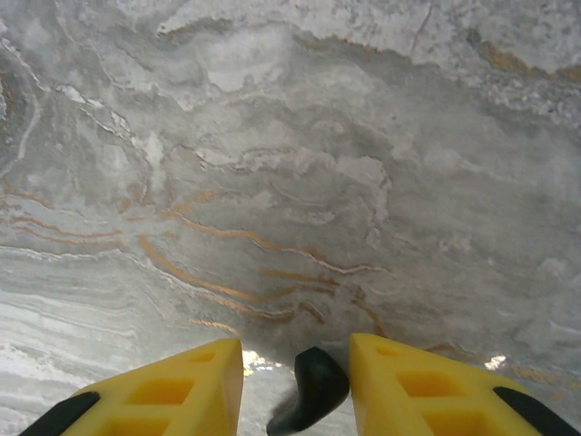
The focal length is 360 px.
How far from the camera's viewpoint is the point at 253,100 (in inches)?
3.74

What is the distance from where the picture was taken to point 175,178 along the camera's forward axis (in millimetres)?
103

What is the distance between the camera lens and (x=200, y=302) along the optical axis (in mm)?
107

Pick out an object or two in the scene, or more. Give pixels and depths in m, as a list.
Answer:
- black earbud (318,384): 0.093 m

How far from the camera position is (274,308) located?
0.102 metres

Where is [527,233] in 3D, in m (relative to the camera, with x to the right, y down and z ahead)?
(0.057, 0.004, 0.084)

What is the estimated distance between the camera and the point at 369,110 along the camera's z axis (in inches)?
3.50

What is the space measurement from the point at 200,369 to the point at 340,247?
0.046 m

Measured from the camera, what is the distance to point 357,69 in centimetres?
8.8

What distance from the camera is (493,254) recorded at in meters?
0.087

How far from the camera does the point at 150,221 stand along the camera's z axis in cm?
10.7

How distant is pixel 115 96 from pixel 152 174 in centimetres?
2.5

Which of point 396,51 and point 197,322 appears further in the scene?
point 197,322

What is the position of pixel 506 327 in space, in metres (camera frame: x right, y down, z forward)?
(0.054, 0.027, 0.088)

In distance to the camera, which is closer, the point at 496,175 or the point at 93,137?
the point at 496,175

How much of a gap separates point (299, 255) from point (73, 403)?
0.193ft

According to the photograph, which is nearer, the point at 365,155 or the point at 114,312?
the point at 365,155

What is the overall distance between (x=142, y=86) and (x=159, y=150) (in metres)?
0.019
